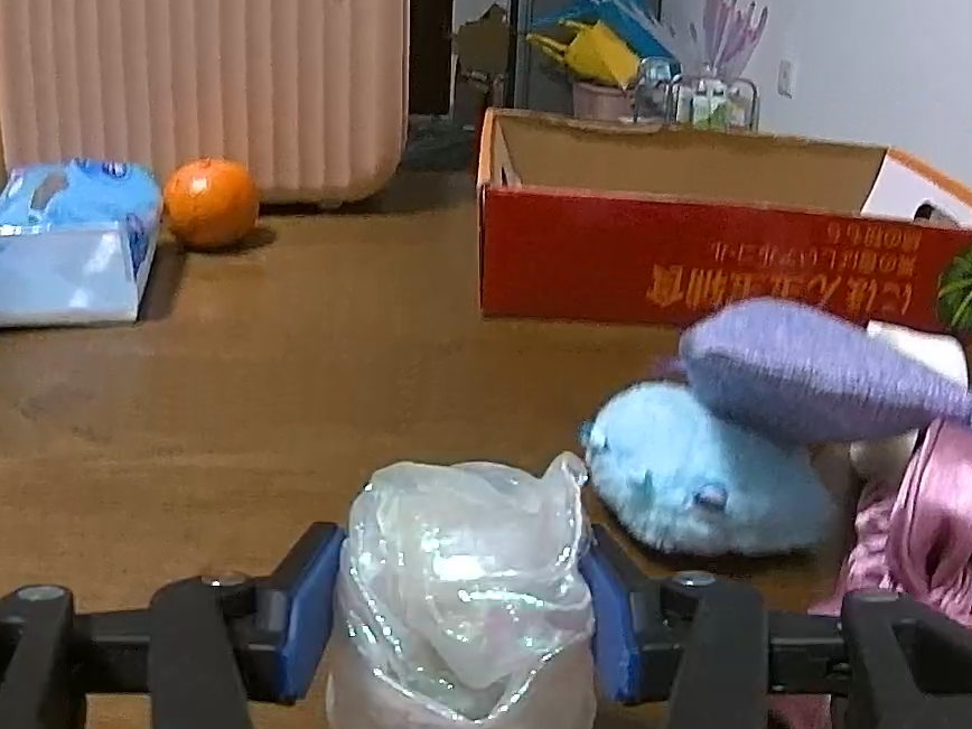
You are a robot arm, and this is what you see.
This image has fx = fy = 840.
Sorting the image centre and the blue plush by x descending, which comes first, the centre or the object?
The object

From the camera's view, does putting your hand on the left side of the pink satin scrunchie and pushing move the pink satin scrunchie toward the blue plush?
No

